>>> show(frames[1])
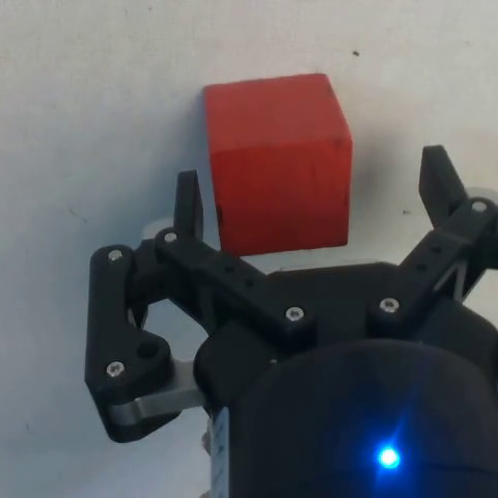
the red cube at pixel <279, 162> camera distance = 211 mm
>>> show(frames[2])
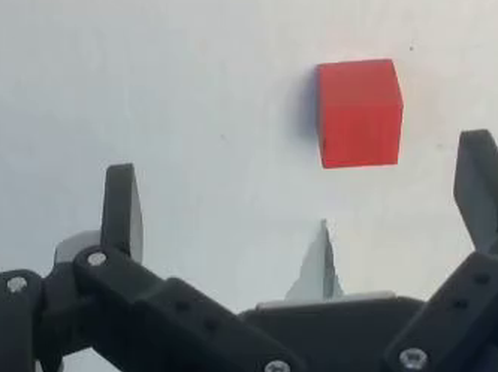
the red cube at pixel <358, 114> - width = 51 mm
